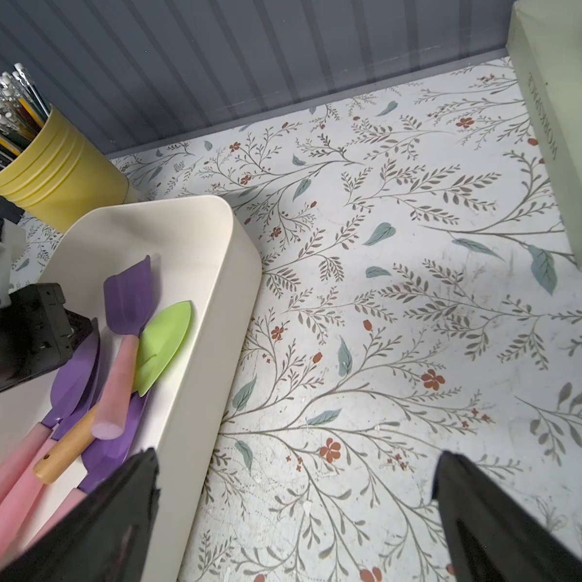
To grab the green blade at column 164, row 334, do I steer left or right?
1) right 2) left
2)
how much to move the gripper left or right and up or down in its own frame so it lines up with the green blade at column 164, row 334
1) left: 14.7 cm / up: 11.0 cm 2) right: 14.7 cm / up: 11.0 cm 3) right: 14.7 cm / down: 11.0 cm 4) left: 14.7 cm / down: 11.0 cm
4)
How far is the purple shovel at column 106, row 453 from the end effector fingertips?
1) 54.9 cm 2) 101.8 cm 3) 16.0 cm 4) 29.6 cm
4)
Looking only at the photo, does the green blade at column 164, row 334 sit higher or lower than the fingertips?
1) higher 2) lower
1)
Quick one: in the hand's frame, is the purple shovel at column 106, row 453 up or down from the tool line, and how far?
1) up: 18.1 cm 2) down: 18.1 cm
2)
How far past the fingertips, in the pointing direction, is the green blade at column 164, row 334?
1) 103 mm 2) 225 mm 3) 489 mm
2)
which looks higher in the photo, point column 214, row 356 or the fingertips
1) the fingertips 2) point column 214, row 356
2)
